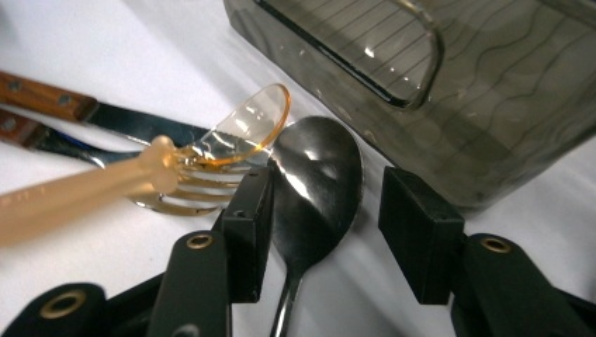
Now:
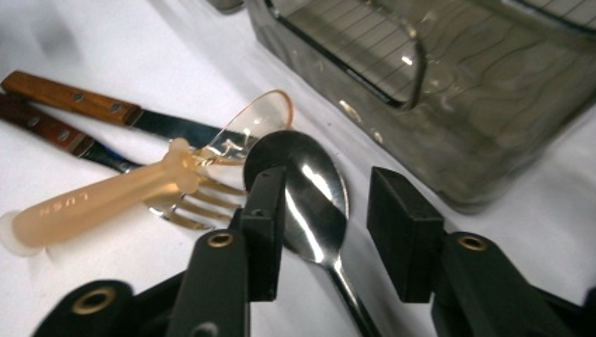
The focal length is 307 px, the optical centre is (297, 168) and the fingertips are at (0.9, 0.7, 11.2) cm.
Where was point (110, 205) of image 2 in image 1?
[74, 207]
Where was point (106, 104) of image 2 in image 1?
[51, 95]
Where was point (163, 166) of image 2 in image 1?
[140, 164]
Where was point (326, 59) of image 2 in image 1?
[317, 51]
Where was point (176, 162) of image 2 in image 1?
[155, 160]
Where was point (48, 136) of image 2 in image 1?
out of view
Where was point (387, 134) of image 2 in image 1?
[381, 133]
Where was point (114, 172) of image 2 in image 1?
[80, 163]
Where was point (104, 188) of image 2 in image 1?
[67, 184]
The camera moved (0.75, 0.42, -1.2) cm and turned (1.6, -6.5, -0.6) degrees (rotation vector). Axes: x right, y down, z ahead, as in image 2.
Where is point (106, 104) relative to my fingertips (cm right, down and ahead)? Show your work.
Match in image 1: (51, 95)
Lens distortion: small
Corrected for the turn = (51, 95) rotated by (-1.6, 6.5, 0.6) degrees = (106, 107)
Disparity in y = 107 − 104 = 3 px, too small to triangulate
Depth ≈ 15.9 cm
Right of the camera = (x − centre x) × depth ÷ focal length = (106 − 297) × 15.9 ÷ 307 = -9.9 cm
Down from the camera = (y − centre y) × depth ÷ focal length = (104 − 168) × 15.9 ÷ 307 = -3.3 cm
From the fingertips = (right, down, depth) − fingertips = (-9.9, -3.3, 15.9) − (0.9, 0.7, 11.2) = (-10.8, -4.0, 4.7) cm
If I closed now, would that point be between the fingertips? no
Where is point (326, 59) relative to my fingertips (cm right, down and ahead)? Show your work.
Match in image 1: (317, 51)
Lens distortion: small
Corrected for the turn = (317, 51) rotated by (-1.6, 6.5, 0.6) degrees = (353, 60)
Disparity in x = 353 − 326 = 27 px
Pixels from centre = 353 − 297 = 56 px
Depth = (focal length × move right − pixels from centre × move ahead) ÷ disparity = (307 × 0.75 − 56 × (-1.2)) ÷ 27 = (230.25 − (-67.2)) ÷ 27 = 297.45 ÷ 27 = 11.0 cm
Right of the camera = (x − centre x) × depth ÷ focal length = (326 − 297) × 11.0 ÷ 307 = 1.0 cm
Down from the camera = (y − centre y) × depth ÷ focal length = (59 − 168) × 11.0 ÷ 307 = -3.9 cm
From the fingertips = (right, down, depth) − fingertips = (1.0, -3.9, 11.0) − (0.9, 0.7, 11.2) = (0.1, -4.6, -0.2) cm
If I closed now, would that point be between the fingertips? no
